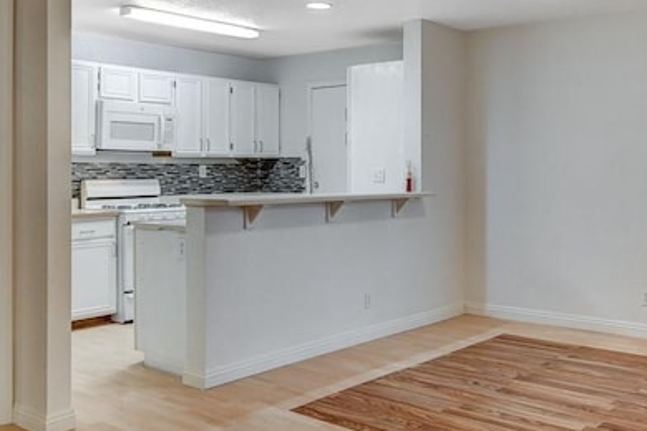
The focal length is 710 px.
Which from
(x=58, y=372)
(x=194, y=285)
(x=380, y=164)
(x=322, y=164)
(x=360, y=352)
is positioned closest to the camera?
(x=58, y=372)

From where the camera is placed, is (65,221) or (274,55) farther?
(274,55)

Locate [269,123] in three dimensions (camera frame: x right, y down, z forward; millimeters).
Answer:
(-564, -970, 7424)

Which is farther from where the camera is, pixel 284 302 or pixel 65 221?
pixel 284 302

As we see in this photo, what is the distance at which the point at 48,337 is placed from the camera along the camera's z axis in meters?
3.36

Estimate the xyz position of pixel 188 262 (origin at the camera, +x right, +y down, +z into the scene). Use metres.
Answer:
(-0.79, 0.27, 4.20)

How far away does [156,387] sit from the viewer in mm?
4165

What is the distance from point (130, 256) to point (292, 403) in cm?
265

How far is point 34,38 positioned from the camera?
334cm

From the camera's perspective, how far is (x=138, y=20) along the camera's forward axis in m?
5.50

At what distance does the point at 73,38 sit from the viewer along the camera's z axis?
6.14m

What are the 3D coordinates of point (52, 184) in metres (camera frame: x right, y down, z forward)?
(-1.26, -0.15, 3.34)

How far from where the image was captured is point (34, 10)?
3.33 m

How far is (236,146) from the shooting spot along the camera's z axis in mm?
7130

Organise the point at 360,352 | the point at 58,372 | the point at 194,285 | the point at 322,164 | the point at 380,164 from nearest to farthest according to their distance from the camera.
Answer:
1. the point at 58,372
2. the point at 194,285
3. the point at 360,352
4. the point at 380,164
5. the point at 322,164

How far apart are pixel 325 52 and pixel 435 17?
1814mm

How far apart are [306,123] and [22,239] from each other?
420 centimetres

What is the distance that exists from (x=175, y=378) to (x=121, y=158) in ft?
9.17

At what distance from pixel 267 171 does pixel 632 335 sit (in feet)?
13.2

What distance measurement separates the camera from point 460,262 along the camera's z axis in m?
6.20

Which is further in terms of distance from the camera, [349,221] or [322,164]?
[322,164]

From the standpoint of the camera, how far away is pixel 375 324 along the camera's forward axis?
5317mm

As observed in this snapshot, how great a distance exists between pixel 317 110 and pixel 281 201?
304 centimetres
